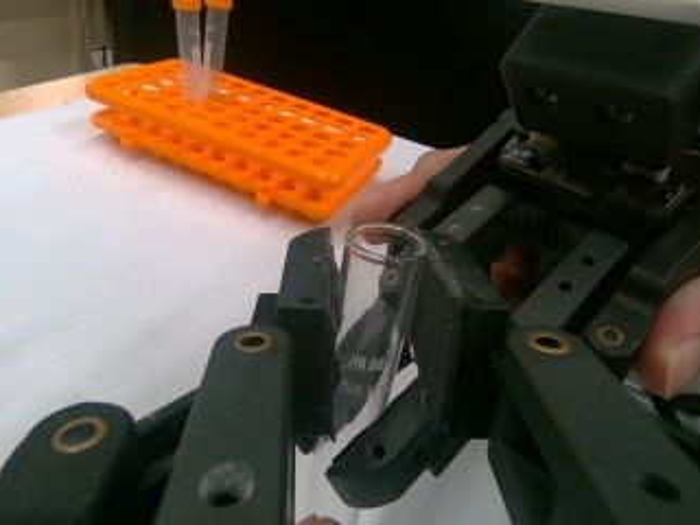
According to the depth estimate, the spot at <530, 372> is 2.6 inches from the camera.
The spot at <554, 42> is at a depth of 4.9 inches.
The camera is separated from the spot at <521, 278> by 6.5 inches.
